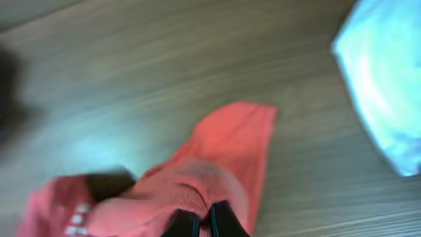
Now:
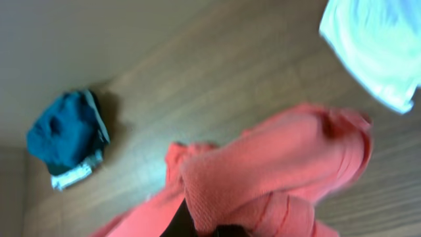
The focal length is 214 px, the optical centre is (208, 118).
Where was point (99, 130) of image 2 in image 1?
out of view
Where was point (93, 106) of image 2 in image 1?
out of view
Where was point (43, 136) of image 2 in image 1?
out of view
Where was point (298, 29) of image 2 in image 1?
[309, 36]
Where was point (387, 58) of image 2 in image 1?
[403, 107]
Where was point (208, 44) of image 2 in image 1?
[182, 17]
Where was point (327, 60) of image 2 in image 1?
[336, 89]
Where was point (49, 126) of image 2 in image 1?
out of view
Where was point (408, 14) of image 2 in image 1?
out of view
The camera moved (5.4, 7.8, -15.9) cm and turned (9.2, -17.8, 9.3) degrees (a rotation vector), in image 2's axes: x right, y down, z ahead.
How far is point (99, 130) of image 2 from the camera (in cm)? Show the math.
Same point in image 1: out of view, so can't triangulate
Depth by eye ≈ 66.4 cm
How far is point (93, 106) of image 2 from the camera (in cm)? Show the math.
Same point in image 1: out of view, so can't triangulate
Depth by eye ≈ 68.6 cm
